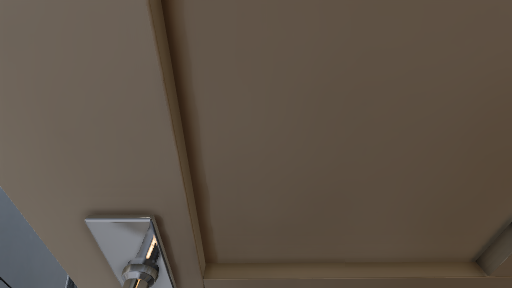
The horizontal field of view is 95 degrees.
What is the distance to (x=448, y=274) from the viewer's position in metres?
0.200

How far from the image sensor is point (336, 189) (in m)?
0.159

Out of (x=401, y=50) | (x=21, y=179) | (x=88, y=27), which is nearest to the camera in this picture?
(x=88, y=27)

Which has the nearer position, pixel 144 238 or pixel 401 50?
pixel 401 50

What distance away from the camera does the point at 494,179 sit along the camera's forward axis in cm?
15.7

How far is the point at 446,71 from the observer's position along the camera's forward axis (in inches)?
4.59

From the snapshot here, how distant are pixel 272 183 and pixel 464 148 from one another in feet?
0.389

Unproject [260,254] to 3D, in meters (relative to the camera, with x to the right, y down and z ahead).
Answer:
(0.004, 0.093, 0.198)

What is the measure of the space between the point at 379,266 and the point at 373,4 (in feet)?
0.671

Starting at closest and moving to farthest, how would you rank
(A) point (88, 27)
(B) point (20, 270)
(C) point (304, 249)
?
(A) point (88, 27)
(C) point (304, 249)
(B) point (20, 270)

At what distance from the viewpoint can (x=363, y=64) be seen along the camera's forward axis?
0.114m

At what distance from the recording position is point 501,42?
0.110 m

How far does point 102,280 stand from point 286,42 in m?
0.224

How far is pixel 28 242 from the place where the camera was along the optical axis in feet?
2.669

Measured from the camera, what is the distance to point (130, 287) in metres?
0.159

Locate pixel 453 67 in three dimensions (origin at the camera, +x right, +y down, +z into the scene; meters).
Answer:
(0.097, -0.038, 0.116)

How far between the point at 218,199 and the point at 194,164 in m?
0.033

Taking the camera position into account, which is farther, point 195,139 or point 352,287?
point 352,287

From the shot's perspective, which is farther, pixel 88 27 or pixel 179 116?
pixel 179 116

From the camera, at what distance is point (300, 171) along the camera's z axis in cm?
15.0

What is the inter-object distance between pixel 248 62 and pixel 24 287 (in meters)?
1.087

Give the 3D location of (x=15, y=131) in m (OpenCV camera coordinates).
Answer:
(-0.117, -0.006, 0.114)
